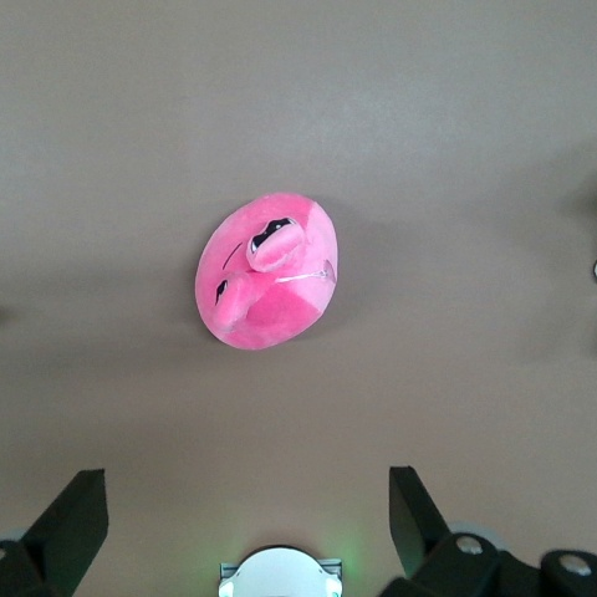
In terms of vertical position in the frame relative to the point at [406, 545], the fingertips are further up.
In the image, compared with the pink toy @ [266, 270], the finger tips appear lower.
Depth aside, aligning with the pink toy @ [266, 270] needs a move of 0.1 cm to the right and 5.3 cm up.
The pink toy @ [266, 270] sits 46.1 cm from the camera.
